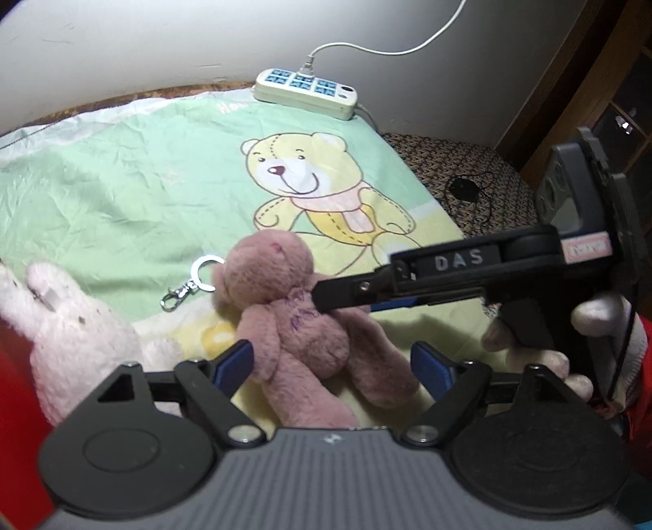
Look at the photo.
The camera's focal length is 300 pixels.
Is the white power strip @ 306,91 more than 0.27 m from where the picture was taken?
yes

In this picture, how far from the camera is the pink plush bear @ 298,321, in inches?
roughly 7.1 in

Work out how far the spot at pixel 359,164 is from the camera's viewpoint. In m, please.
roughly 0.391 m

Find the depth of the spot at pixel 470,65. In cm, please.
roughly 69.3 cm

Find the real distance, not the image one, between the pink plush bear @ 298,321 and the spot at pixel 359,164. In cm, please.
roughly 27.8 cm

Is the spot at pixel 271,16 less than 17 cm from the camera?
no

